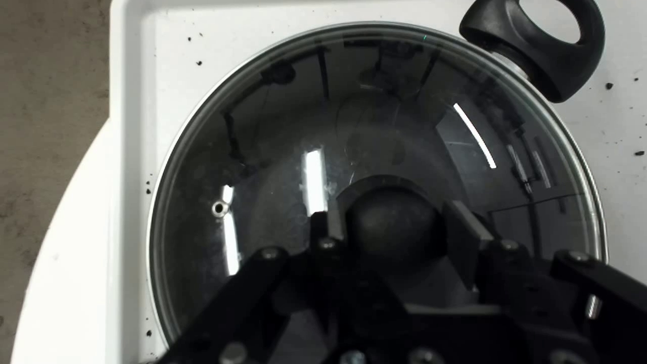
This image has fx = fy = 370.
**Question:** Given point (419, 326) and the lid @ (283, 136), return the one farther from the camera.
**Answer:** the lid @ (283, 136)

